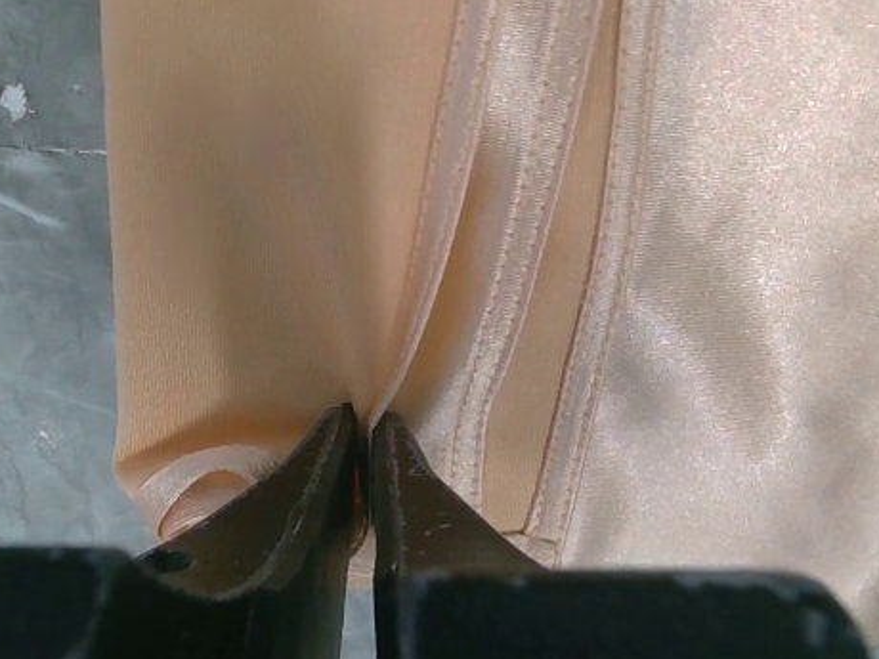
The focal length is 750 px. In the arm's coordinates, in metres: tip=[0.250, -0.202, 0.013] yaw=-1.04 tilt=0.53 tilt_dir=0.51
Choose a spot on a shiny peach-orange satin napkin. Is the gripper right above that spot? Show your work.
Shiny peach-orange satin napkin: at (608, 176)
Spot straight below the gripper: (365, 427)
Gap right in the image ≈ 0.044 m
Gap up in the image ≈ 0.049 m
Image right, in the arm's axes = (cos(yaw), sin(yaw)) = (cos(-1.04), sin(-1.04)) = (0.506, -0.862)
Image up, in the arm's axes = (-sin(yaw), cos(yaw)) = (0.862, 0.506)
Move = gap right · image right + gap up · image up = 0.044 · (0.506, -0.862) + 0.049 · (0.862, 0.506) = (0.065, -0.013) m
Goal = tip + move = (0.250, -0.202) + (0.065, -0.013) = (0.315, -0.215) m
Length of the move = √(0.065² + (-0.013)²) = 0.066 m
Lined up (within 0.02 m)? 0.066 ≥ 0.02, so no
